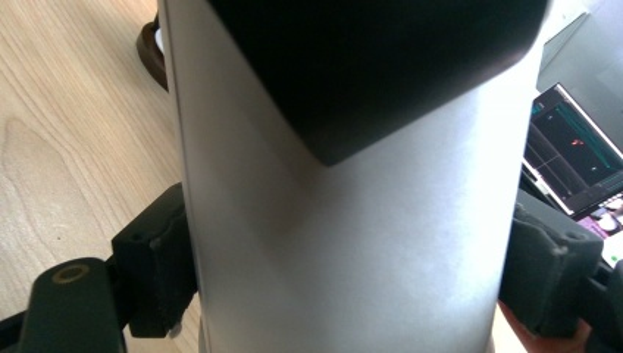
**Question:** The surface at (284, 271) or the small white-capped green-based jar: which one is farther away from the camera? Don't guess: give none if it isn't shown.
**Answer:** none

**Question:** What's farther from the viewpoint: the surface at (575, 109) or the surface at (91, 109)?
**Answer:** the surface at (575, 109)

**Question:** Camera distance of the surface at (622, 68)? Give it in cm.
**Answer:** approximately 231.2 cm

